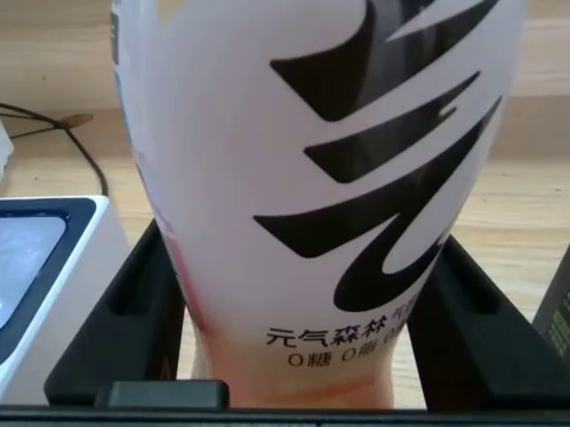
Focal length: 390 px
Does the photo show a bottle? Yep.
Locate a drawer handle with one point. I can't answer that: there isn't a drawer handle in the photo.
